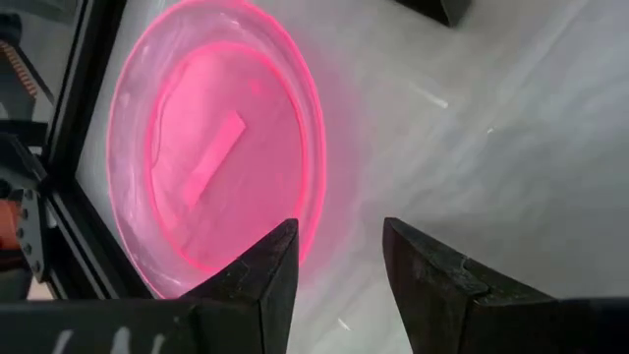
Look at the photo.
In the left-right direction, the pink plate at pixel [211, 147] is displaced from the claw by 6.8 cm to the left.
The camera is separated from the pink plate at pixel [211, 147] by 17.3 cm.
